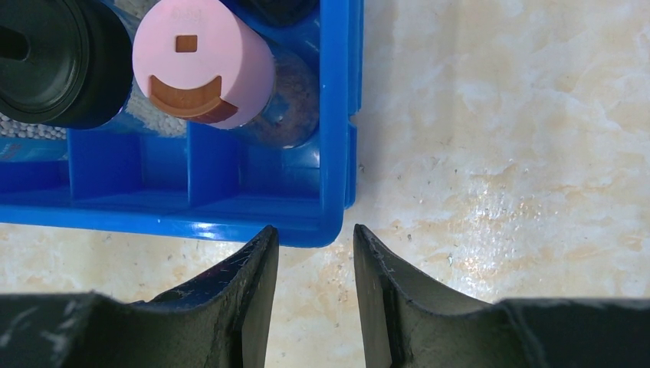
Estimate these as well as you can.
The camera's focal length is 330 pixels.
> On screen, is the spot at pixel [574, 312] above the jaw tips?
No.
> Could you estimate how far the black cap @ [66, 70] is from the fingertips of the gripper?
12.2 centimeters.
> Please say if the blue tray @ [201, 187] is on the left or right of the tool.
Left.
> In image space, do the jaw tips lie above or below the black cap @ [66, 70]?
Below.
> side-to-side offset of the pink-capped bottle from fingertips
3.5 centimeters to the left.
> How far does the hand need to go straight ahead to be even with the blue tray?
4.4 centimeters.
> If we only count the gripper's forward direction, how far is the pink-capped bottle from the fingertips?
2.9 centimeters.
